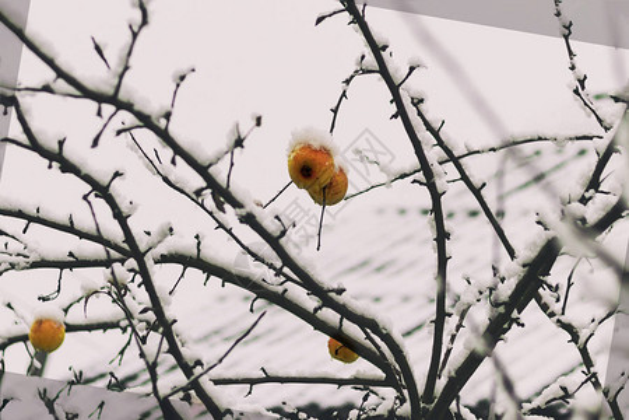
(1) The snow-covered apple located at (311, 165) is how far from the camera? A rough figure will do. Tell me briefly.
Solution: Estimated at 1.3 m.
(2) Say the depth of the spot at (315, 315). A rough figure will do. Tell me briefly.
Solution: The camera is 1.4 m from the spot at (315, 315).
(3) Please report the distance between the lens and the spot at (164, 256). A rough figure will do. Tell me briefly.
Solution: Close to 1.3 m.
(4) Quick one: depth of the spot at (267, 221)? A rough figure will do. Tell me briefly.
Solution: Roughly 1.2 m from the viewpoint.
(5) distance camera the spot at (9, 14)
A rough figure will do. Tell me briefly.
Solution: Maybe 1.1 m.
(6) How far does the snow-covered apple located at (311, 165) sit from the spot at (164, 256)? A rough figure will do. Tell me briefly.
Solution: ~0.2 m
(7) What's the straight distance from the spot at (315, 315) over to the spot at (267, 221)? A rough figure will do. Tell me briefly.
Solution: They're about 0.2 m apart.
